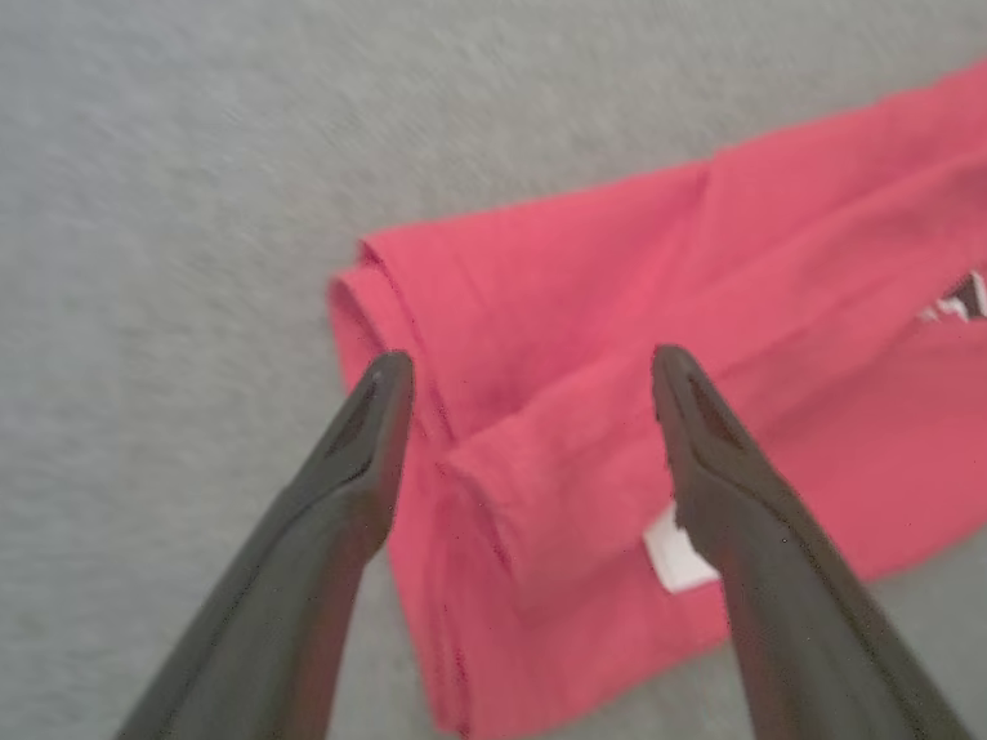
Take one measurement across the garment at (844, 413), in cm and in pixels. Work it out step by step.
True size: about 13.4 cm
Opposite edges: (756, 138), (894, 570)
Size in pixels = sqrt((894 - 756)^2 + (570 - 138)^2) = 454 px
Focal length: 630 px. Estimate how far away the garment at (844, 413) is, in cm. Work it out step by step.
Depth = focal length * true size / size in pixels = 630 * 13.4 / 454 = 18.6 cm
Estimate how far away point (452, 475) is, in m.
0.132
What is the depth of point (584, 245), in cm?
16.3
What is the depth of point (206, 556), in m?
0.133
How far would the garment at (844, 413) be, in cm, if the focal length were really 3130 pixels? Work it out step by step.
Depth = focal length * true size / size in pixels = 3130 * 13.4 / 454 = 92.4 cm
